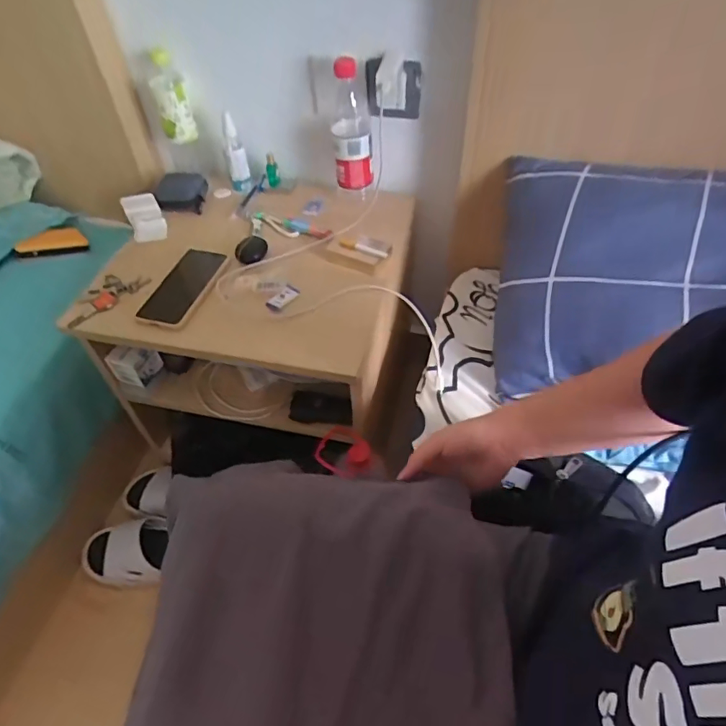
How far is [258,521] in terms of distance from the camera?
1.498ft

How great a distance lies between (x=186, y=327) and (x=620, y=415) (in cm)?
54.5

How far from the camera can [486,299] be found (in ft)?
2.85

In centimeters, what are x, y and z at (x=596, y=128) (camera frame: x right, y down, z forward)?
(34.4, -34.5, 76.7)

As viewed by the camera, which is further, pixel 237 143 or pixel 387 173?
pixel 387 173

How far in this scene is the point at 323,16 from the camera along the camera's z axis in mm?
758

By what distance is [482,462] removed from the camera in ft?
1.72

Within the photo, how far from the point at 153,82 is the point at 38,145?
15.47 inches

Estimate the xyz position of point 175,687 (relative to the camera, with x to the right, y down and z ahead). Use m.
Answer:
(-0.140, 0.242, 0.389)

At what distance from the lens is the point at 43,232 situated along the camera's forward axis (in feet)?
3.23

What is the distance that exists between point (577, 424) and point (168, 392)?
2.176ft

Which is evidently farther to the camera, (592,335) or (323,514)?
(592,335)

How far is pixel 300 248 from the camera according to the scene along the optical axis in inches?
32.76

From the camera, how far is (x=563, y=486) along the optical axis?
23.06 inches

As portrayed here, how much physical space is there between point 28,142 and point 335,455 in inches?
35.33

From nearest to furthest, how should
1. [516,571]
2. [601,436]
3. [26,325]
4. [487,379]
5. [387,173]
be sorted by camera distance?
[516,571] → [601,436] → [487,379] → [26,325] → [387,173]

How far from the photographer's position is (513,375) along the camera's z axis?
717 millimetres

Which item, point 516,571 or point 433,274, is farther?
point 433,274

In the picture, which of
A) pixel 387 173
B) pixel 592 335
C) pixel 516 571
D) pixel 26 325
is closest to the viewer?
pixel 516 571

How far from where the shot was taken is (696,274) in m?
0.62

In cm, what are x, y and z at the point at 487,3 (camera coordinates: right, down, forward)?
(10.3, -29.8, 43.1)

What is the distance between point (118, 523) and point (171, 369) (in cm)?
36.3

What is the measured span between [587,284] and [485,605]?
42.8cm
